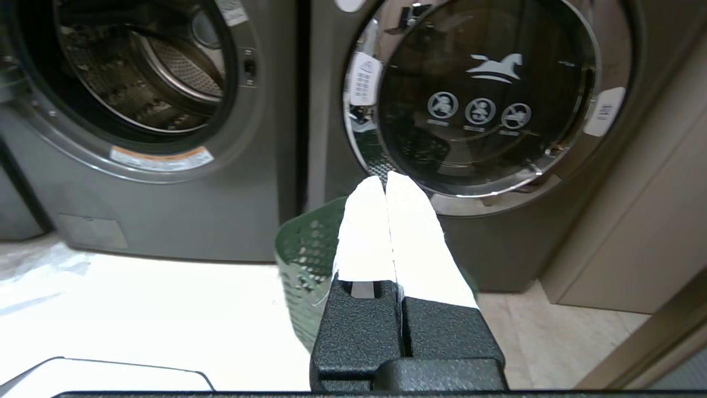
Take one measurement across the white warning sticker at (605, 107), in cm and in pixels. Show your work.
Real size ~ 9.6 cm
Endpoints: (594, 135), (615, 87)
Size in pixels = sqrt((615 - 594)**2 + (135 - 87)**2) = 52 px
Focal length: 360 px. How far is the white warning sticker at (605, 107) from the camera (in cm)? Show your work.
Distance from the camera = focal length * real size / size in pixels = 360 * 9.6 / 52 = 66.5 cm
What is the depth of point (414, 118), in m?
0.731
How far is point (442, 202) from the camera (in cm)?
83.6
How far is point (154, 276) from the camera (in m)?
1.008
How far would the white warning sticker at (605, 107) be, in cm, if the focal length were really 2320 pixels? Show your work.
Distance from the camera = focal length * real size / size in pixels = 2320 * 9.6 / 52 = 428.3 cm
